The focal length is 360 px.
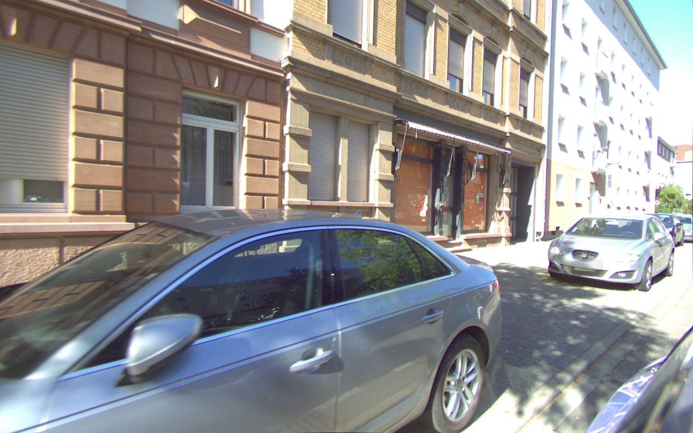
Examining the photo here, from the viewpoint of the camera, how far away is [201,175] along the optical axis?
7.47 m

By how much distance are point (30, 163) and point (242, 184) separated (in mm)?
3287

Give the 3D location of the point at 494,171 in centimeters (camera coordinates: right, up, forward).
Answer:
(607, 155, 1422)

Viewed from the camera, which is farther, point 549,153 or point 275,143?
point 549,153

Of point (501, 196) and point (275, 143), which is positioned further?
point (501, 196)

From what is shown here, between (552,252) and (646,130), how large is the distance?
31.3 meters

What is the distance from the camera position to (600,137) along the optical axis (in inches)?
840

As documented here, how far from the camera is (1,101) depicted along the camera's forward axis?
498 centimetres

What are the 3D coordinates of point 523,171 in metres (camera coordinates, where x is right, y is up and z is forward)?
(8.50, 1.85, 16.78)

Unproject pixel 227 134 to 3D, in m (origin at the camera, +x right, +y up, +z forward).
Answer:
(-2.51, 1.64, 7.86)

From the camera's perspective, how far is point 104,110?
5615 mm

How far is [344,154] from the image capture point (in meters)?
8.88

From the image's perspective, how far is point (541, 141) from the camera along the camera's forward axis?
52.2 ft

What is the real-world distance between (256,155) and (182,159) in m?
1.47

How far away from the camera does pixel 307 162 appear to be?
810cm

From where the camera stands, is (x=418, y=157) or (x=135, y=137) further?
(x=418, y=157)

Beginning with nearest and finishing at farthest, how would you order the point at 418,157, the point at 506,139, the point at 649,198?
the point at 418,157
the point at 506,139
the point at 649,198

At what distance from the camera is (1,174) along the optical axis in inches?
196

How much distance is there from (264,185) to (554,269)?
21.1 feet

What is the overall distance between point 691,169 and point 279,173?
96.3 m

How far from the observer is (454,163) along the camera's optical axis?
503 inches

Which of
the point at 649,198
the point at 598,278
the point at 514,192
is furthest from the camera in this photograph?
the point at 649,198

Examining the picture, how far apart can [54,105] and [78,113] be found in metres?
0.36
